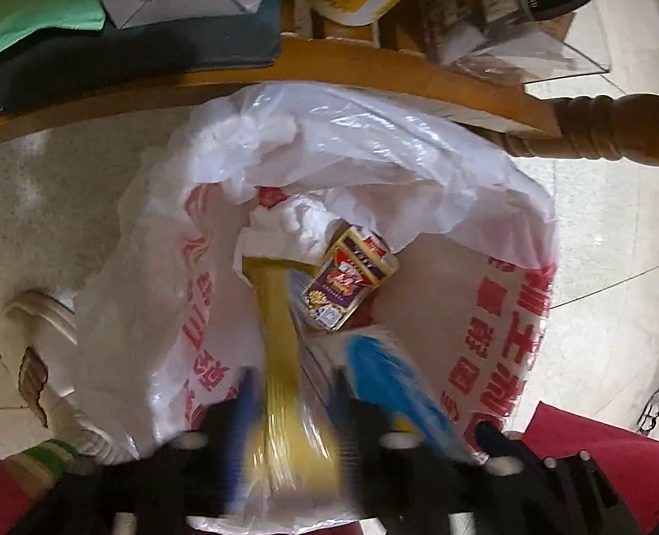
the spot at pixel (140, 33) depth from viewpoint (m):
0.106
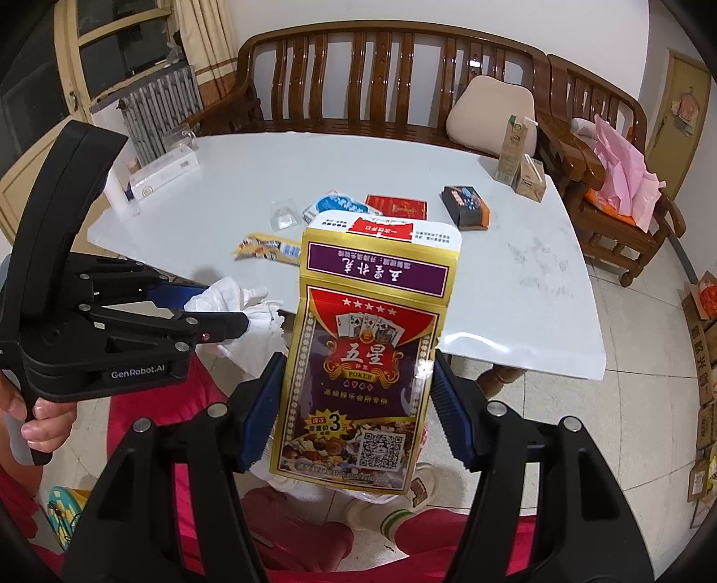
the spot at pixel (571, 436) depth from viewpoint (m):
0.053
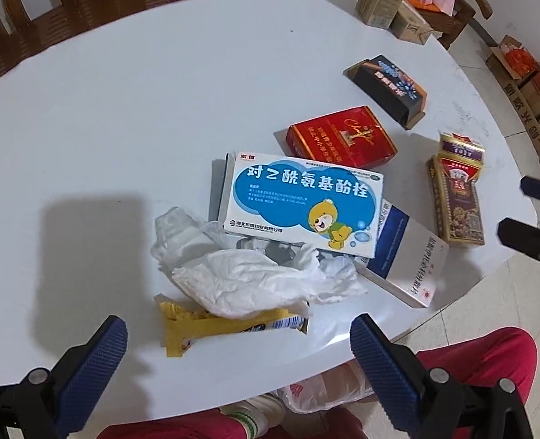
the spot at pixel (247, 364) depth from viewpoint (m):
0.188
